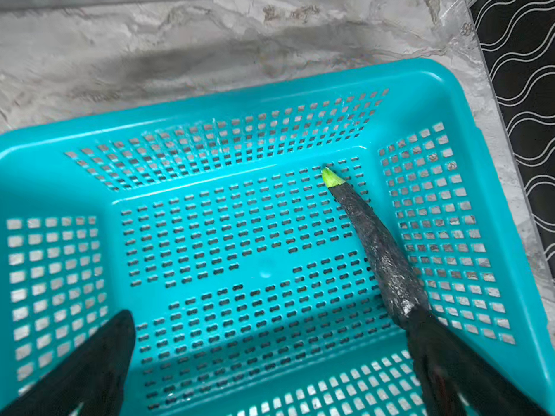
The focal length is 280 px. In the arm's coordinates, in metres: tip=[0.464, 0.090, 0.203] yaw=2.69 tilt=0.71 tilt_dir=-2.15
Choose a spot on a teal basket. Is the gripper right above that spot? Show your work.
Teal basket: at (32, 167)
Where the gripper would land: (250, 267)
Offset right in the picture ≈ -0.152 m
Offset up in the picture ≈ 0.072 m
Picture right, in the arm's axes = (cos(yaw), sin(yaw)) = (cos(2.69), sin(2.69)) = (-0.900, 0.436)
Picture up, in the arm's axes = (-sin(yaw), cos(yaw)) = (-0.436, -0.900)
Move = offset right × picture right + offset up × picture up = -0.152 × (-0.900, 0.436) + 0.072 × (-0.436, -0.900) = (0.105, -0.131) m
Target = tip + move = (0.464, 0.090) + (0.105, -0.131) = (0.569, -0.041) m
Distance to move = √(0.105² + (-0.131)²) = 0.168 m
Lined up (within 0.02 m)? 0.168 ≥ 0.02, so no
